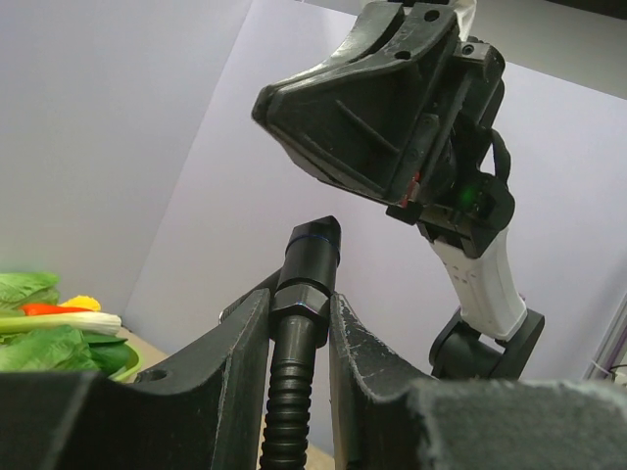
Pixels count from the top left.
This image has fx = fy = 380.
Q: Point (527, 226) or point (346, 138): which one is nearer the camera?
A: point (346, 138)
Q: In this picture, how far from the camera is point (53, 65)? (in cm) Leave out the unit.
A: 61.2
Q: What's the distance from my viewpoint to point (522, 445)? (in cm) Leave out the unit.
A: 3.0
